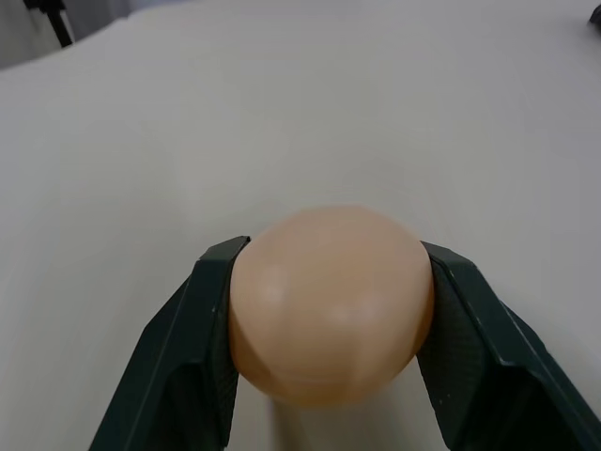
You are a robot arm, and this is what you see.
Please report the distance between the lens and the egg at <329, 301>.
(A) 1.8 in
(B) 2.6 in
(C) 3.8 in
(B)
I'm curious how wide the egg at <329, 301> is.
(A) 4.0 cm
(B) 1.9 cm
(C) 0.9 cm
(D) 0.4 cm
(A)
